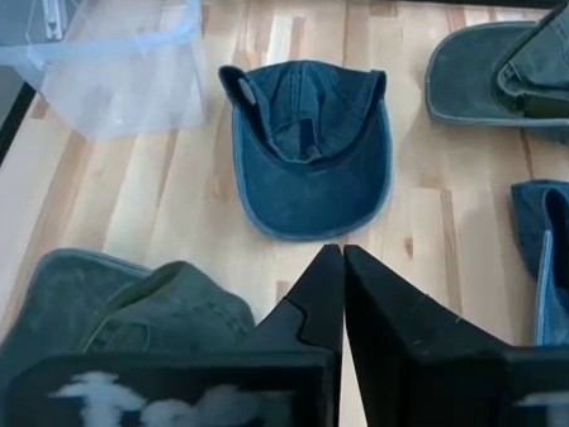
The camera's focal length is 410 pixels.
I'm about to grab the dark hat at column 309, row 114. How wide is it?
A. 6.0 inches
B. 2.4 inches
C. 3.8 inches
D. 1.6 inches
A
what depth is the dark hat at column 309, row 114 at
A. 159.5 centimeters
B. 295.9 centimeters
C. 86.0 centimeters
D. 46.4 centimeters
D
